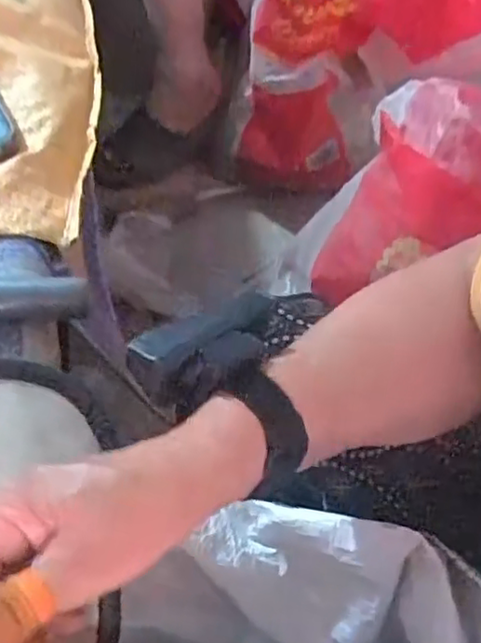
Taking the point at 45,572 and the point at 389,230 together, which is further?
the point at 389,230

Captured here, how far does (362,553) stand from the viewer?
0.363 m

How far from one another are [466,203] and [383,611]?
311mm

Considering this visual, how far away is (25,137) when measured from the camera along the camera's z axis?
480 millimetres

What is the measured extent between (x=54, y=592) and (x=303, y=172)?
983 millimetres

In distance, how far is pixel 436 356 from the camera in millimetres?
338

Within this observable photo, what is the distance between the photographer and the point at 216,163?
3.672 ft

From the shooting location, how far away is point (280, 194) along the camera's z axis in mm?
1166

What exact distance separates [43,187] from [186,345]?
0.222 meters

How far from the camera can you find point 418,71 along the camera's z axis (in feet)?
3.127

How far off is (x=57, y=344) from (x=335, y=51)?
2.192 feet

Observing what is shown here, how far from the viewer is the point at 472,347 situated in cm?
34.1

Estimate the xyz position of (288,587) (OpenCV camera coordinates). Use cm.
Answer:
(3.2, 17.4, 39.4)

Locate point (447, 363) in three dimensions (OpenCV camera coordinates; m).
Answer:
(0.107, 0.025, 0.338)

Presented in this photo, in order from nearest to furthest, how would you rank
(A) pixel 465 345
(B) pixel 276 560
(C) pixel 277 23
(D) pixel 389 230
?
(A) pixel 465 345
(B) pixel 276 560
(D) pixel 389 230
(C) pixel 277 23

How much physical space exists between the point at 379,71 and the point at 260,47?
0.563 feet

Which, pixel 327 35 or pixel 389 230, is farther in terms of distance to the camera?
pixel 327 35

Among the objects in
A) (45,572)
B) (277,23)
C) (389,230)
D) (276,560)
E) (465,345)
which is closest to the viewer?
(45,572)

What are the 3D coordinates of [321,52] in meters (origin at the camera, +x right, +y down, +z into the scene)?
(0.103, -0.330, 0.916)

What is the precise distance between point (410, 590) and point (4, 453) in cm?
24.5

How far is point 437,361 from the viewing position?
33.8cm

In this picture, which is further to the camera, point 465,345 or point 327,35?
point 327,35

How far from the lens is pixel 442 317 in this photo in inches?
13.68
